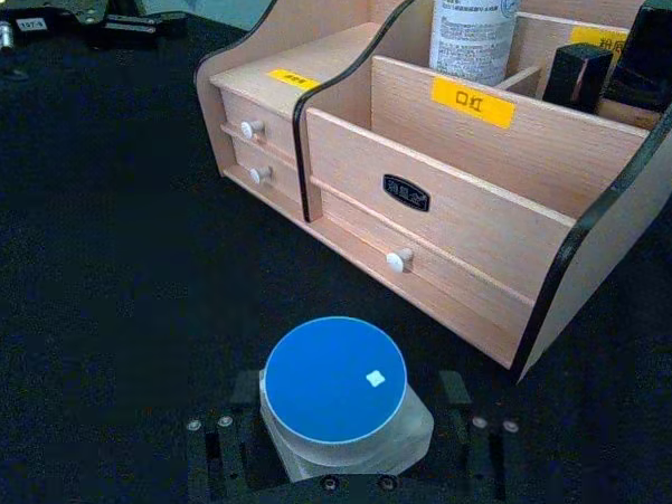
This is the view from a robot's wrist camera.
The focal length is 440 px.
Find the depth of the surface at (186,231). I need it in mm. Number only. 323
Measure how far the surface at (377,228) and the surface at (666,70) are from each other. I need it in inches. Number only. 6.1
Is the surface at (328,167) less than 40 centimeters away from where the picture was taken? yes
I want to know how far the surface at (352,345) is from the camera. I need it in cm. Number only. 17.5
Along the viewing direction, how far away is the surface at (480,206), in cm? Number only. 19.6
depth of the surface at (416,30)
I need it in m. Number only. 0.290
